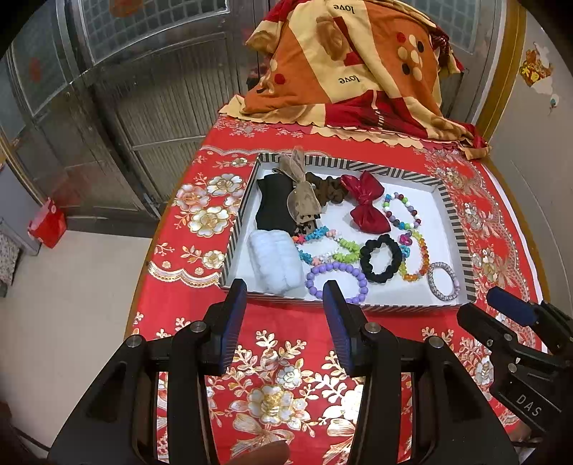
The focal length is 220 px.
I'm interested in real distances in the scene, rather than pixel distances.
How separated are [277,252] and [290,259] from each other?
17mm

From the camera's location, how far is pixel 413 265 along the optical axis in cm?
26.8

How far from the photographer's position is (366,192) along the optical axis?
317mm

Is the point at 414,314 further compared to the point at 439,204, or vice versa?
the point at 439,204

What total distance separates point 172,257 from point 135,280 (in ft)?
3.803

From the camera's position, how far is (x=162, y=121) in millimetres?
762

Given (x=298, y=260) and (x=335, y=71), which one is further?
(x=335, y=71)

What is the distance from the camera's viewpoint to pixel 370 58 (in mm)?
400

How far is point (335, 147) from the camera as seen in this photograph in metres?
0.413

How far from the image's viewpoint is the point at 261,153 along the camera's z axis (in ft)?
1.133

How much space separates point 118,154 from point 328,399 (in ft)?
4.225

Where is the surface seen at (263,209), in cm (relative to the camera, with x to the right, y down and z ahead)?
(-2.6, -3.2, 28.6)

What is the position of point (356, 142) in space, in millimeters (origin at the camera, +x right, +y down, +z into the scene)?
(156, -195, 425)

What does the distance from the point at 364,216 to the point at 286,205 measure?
0.111 m

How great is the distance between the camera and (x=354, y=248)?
0.275m

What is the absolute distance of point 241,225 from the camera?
288 millimetres

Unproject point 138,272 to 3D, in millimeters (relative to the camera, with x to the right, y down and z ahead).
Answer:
(-906, 239, 1150)

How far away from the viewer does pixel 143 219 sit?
4.363ft

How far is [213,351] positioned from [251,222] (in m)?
0.252

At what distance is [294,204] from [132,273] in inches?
52.25

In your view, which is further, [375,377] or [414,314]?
[414,314]

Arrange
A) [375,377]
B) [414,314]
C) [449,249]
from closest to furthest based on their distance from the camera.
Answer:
[375,377], [414,314], [449,249]

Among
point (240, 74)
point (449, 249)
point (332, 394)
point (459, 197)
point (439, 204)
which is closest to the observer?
point (332, 394)
